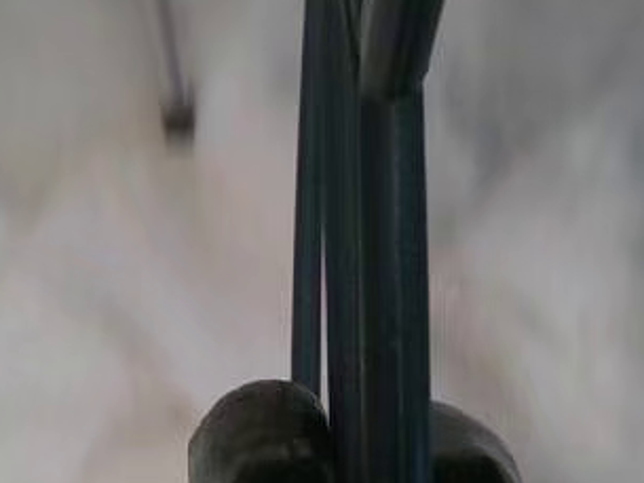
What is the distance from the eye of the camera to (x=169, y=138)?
0.69 meters

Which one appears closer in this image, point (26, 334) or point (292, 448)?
point (292, 448)

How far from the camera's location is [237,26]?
0.70m

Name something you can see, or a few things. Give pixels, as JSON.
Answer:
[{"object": "thin black wire hanger", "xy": [368, 133]}]

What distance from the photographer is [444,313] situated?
640 millimetres

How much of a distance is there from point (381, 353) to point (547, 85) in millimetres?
641

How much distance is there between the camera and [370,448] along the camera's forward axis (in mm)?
63

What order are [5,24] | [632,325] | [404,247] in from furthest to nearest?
[5,24]
[632,325]
[404,247]

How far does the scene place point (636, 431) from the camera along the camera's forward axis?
61.3 centimetres

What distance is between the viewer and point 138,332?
0.66m

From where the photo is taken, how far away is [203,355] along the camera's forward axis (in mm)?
647

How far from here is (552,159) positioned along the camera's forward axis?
0.66 meters

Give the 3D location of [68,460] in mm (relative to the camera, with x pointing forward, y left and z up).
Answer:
(642, 198, -172)

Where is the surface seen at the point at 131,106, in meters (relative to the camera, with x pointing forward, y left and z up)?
(0.700, 0.154, 0.107)

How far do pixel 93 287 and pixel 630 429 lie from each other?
41.6 cm

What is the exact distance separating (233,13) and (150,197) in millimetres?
162

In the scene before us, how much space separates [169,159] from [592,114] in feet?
1.06
